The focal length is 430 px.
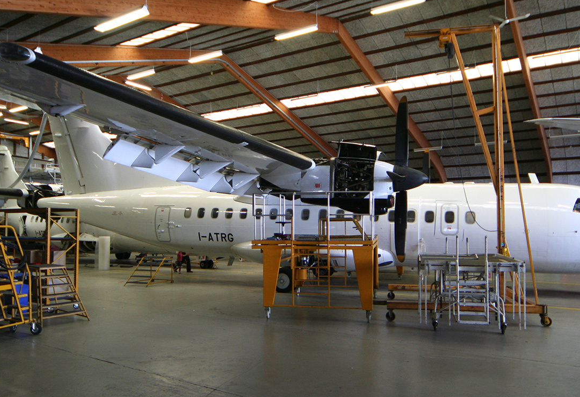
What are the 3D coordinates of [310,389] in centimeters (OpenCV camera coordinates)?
(22, 205, 466)

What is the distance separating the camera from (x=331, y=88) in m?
24.7

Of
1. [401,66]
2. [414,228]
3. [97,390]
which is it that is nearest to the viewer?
[97,390]

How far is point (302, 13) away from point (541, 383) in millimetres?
17224

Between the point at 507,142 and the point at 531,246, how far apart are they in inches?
631

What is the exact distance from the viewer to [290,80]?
24.9 metres

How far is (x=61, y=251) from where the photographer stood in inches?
367

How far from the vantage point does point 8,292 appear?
826 cm

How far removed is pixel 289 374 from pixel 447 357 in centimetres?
225

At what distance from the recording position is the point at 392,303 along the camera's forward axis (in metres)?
8.31

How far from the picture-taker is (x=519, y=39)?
1890 centimetres

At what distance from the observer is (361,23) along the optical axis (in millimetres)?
20309

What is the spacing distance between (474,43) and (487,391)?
1888 centimetres

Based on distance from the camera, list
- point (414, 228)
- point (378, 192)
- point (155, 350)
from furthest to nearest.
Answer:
point (414, 228)
point (378, 192)
point (155, 350)

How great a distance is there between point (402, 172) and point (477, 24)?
12.2 meters

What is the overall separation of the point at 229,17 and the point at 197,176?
28.5 ft

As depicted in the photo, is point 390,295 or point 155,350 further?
point 390,295

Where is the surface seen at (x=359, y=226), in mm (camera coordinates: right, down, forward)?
(1595, 639, 10011)

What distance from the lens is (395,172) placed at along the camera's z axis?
9.24m

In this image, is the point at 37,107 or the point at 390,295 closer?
the point at 37,107

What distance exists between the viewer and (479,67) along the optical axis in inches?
831

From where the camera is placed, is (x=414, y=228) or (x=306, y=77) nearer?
(x=414, y=228)

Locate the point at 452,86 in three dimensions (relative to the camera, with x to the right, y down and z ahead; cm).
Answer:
(872, -601, 2329)
